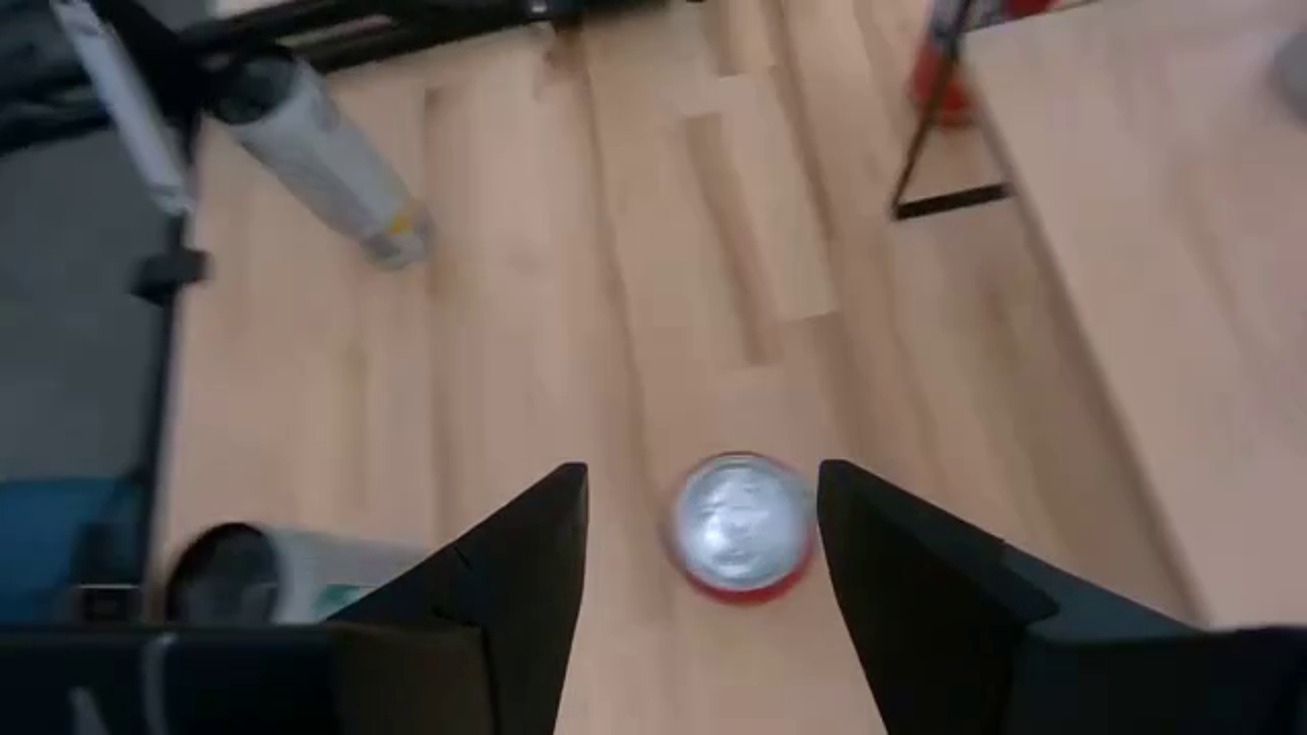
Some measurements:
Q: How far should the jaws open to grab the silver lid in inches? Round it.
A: Maybe 2 inches.
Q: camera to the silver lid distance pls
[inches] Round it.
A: It's about 10 inches away.
